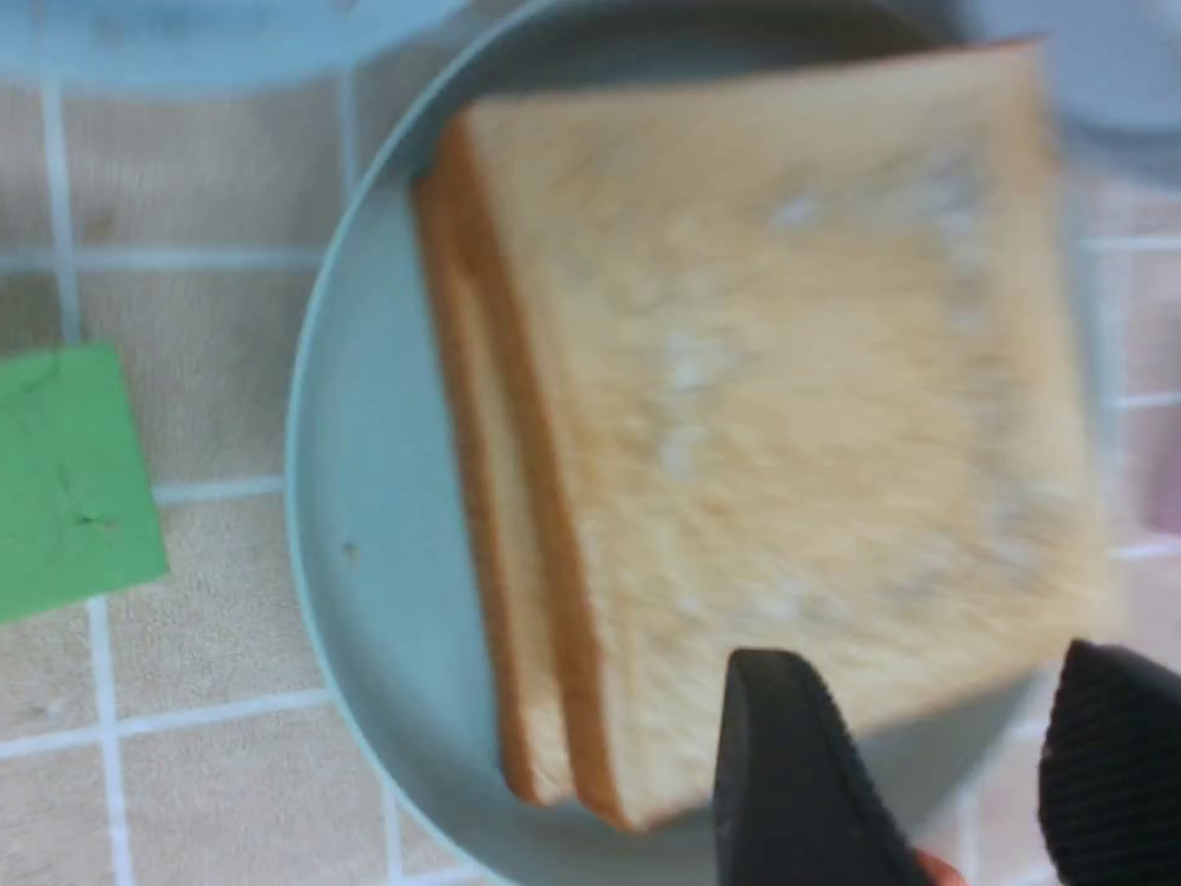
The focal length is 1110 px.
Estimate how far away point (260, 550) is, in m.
0.196
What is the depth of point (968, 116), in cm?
19.5
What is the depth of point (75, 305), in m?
0.180
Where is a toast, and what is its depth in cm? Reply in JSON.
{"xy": [758, 247], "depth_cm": 18.1}
